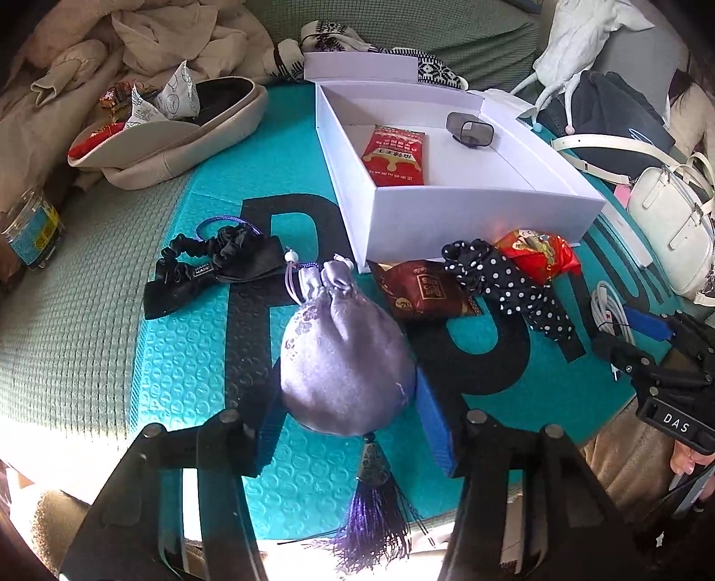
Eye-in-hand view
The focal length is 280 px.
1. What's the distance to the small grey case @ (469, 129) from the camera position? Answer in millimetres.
It's roughly 255 mm from the lens.
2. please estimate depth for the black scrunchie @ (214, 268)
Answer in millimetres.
About 142 mm from the camera.
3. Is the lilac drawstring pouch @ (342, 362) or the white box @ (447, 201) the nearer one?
I'd say the lilac drawstring pouch.
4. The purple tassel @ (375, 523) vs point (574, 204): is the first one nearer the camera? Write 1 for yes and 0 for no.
1
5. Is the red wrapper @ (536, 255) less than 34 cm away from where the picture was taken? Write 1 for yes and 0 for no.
1
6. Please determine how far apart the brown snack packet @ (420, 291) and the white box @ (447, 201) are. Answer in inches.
Approximately 1.9 in.
